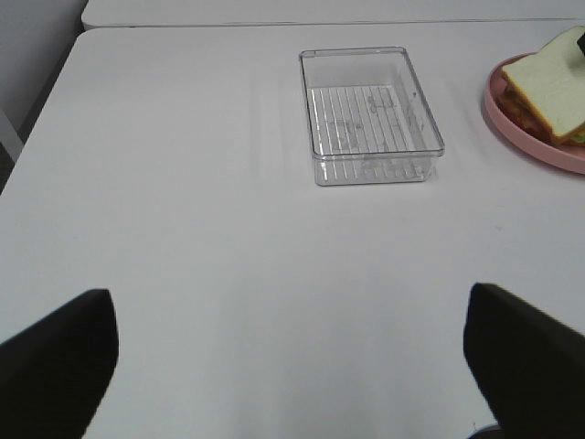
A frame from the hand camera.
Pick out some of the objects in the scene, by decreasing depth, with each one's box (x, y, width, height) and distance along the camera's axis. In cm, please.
1. sandwich: [498, 26, 87, 125]; 51.0 cm
2. pink plate: [484, 54, 101, 120]; 47.8 cm

